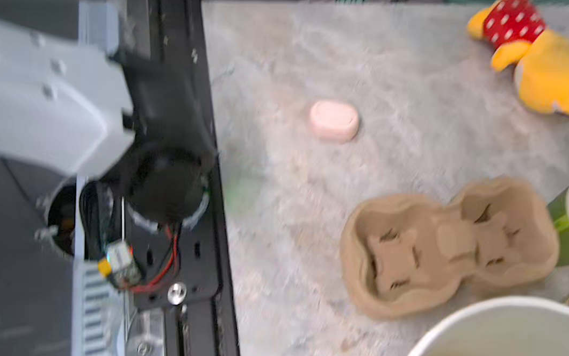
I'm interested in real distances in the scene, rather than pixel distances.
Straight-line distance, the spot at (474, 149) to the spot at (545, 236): 0.163 metres.
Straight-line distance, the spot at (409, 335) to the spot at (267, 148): 0.252 metres.
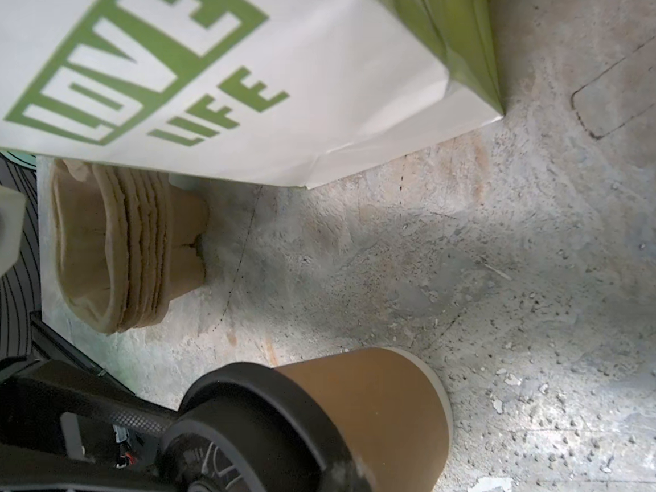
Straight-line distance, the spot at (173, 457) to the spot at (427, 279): 0.122 metres.
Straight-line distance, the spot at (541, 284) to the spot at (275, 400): 0.109 metres.
